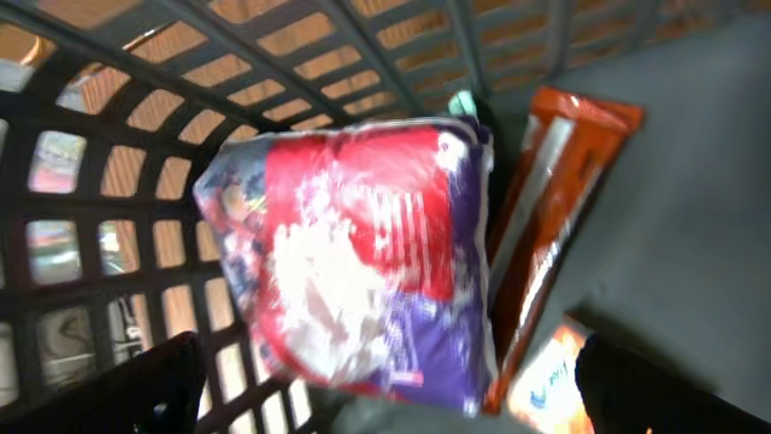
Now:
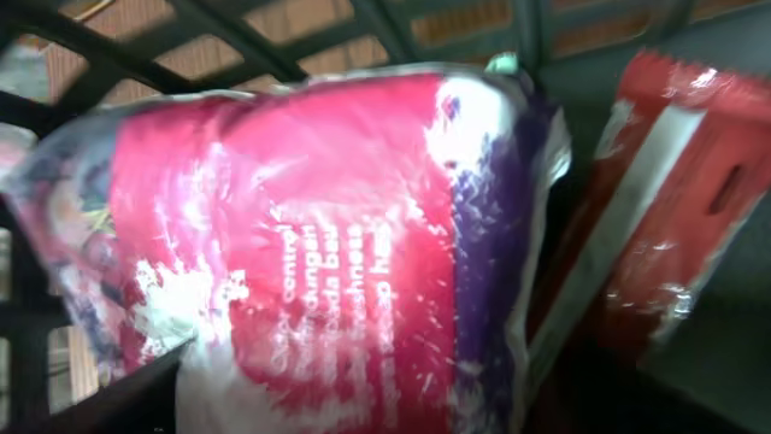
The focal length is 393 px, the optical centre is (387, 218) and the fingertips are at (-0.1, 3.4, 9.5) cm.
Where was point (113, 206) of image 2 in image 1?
[268, 196]
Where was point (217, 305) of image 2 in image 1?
[335, 237]
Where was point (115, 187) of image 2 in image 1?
[269, 186]
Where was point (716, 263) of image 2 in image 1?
[581, 205]
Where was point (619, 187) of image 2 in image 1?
[533, 166]
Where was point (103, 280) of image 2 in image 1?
[254, 239]
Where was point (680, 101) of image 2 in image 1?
[562, 115]
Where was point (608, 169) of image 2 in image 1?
[527, 156]
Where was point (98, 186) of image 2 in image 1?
[258, 186]
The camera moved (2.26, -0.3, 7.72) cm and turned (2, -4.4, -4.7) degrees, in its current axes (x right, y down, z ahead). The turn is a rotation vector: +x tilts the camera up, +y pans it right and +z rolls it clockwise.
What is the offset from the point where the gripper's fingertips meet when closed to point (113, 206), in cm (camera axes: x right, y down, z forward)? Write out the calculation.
Match in image 1: (268, 196)
Lens distortion: small
Corrected for the turn = (268, 196) rotated by (-2, 4.4, 4.7) degrees = (302, 202)
Parallax in x = 302 - 113 = 189 px
Pixels from centre = 302 - 387 = -85 px
Depth = (focal length · move right - pixels from centre · move ahead) / parallax = (393 · 2.26 - (-85) · 7.72) / 189 = (888.18 - (-656.2)) / 189 = 1544.38 / 189 = 8.2 cm
Right of the camera = (x - centre x) · depth / focal length = (113 - 387) · 8.2 / 393 = -5.7 cm
Down from the camera = (y - centre y) · depth / focal length = (206 - 218) · 8.2 / 393 = -0.3 cm
Offset = (right, down, depth) - fingertips = (-5.7, -0.3, 8.2) - (-0.1, 3.4, 9.5) = (-5.6, -3.7, -1.3) cm
If I closed now, would that point be between the fingertips? no
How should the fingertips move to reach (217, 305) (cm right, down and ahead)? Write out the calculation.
Match in image 1: (335, 237)
Lens distortion: small
Corrected for the turn = (335, 237) rotated by (-2, 4.4, 4.7) degrees = (363, 248)
Parallax in x = 363 - 217 = 146 px
Pixels from centre = 363 - 387 = -24 px
Depth = (focal length · move right - pixels from centre · move ahead) / parallax = (393 · 2.26 - (-24) · 7.72) / 146 = (888.18 - (-185.28)) / 146 = 1073.46 / 146 = 7.4 cm
Right of the camera = (x - centre x) · depth / focal length = (217 - 387) · 7.4 / 393 = -3.2 cm
Down from the camera = (y - centre y) · depth / focal length = (305 - 218) · 7.4 / 393 = 1.6 cm
Offset = (right, down, depth) - fingertips = (-3.2, 1.6, 7.4) - (-0.1, 3.4, 9.5) = (-3.1, -1.8, -2.1) cm
If I closed now, would that point be between the fingertips? no
